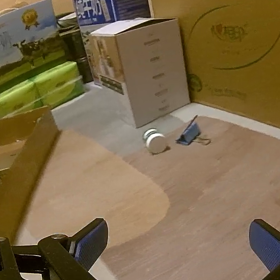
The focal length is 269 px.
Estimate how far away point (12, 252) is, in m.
0.07
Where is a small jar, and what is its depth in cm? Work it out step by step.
Location: (155, 141)
Endpoints: (148, 128), (160, 153)
Apparent size = √((160 - 148)² + (153 - 128)²) = 28 px
Actual size ≈ 4.2 cm
Distance = focal length × actual size / apparent size = 269 × 4.2 / 28 = 40.4 cm
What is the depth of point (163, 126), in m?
0.48
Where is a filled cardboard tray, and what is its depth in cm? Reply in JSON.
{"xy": [34, 158], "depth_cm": 41.1}
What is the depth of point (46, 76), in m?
0.61
